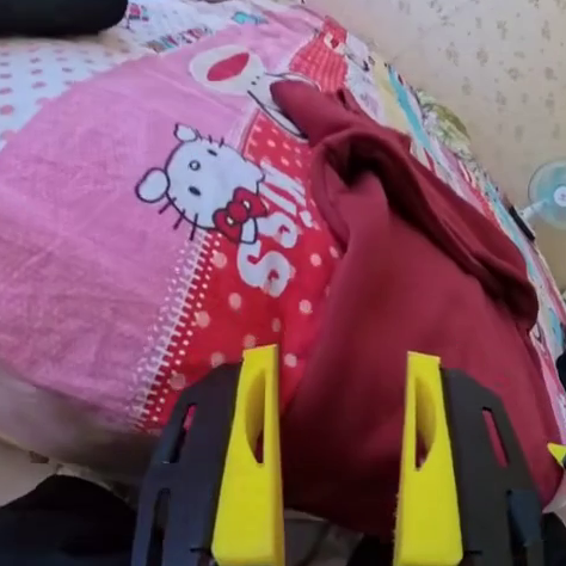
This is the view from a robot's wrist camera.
[request] What's the as-the-crow-flies distance from the surface at (203,543) to the surface at (183,135)?
Options: 43.5 centimeters | 20.1 centimeters | 94.1 centimeters
[reply] 20.1 centimeters
[request] What depth does the camera see the surface at (87,130) at?
Options: 68.3 centimeters | 15.5 centimeters | 32.6 centimeters | 7.4 centimeters
[reply] 15.5 centimeters
[request] Looking at this photo, what's the depth of the surface at (155,93)?
Options: 21.0 centimeters | 5.1 centimeters | 10.3 centimeters
[reply] 21.0 centimeters
[request] What's the range from the camera to the surface at (203,543)?
Options: 1.3 centimeters | 5.6 centimeters | 11.8 centimeters | 2.7 centimeters
[reply] 5.6 centimeters
